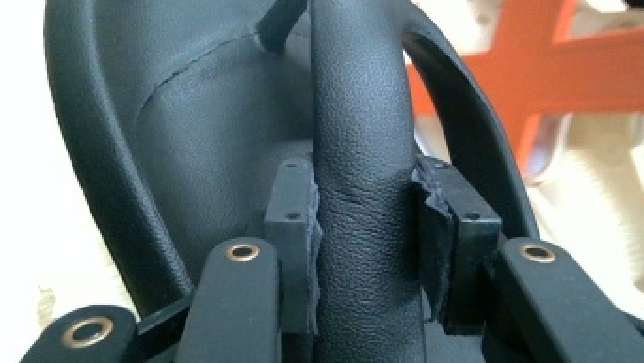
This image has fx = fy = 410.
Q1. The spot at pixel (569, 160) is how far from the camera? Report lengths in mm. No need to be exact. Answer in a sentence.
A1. The depth of the spot at pixel (569, 160) is 249 millimetres.

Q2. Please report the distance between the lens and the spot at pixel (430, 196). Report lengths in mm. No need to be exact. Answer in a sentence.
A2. The spot at pixel (430, 196) sits 89 millimetres from the camera.

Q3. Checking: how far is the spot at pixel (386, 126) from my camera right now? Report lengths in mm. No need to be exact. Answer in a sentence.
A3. From the lens, the spot at pixel (386, 126) is about 104 millimetres away.

